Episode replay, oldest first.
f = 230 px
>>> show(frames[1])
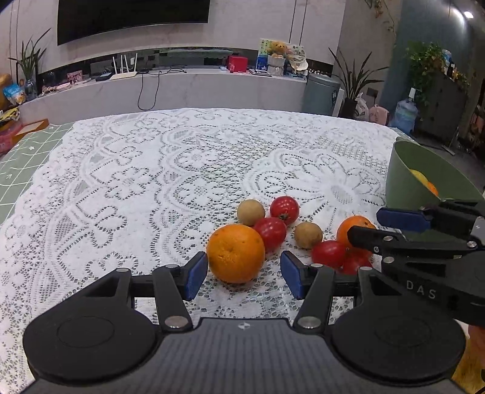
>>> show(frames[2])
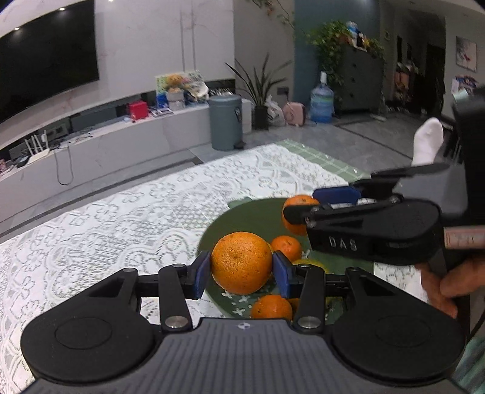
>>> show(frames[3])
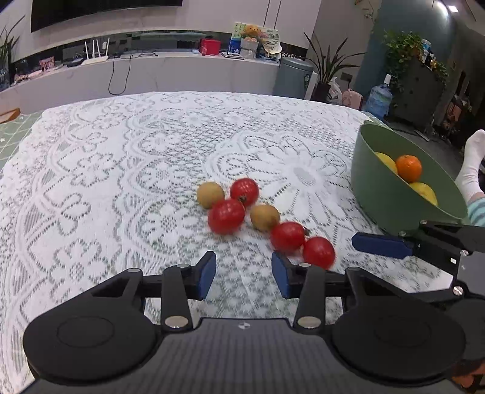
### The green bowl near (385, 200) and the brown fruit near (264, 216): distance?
approx. 13.7 centimeters

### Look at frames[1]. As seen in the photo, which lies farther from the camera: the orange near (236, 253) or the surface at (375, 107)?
the surface at (375, 107)

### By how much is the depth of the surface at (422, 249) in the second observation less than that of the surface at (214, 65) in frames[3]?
133.5 centimeters

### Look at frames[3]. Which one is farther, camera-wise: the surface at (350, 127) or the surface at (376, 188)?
the surface at (350, 127)

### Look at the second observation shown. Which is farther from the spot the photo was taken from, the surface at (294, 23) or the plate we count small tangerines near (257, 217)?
the surface at (294, 23)

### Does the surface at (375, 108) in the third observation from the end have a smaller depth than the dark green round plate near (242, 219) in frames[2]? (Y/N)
N

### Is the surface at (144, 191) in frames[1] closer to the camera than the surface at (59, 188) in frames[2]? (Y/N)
Y

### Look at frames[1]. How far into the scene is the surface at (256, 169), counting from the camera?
approx. 30.6 centimeters

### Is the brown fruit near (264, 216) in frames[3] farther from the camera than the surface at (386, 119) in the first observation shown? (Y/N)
N

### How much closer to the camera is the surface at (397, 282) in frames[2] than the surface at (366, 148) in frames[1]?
15.3 centimeters

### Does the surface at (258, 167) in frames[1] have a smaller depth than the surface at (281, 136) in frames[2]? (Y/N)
Y

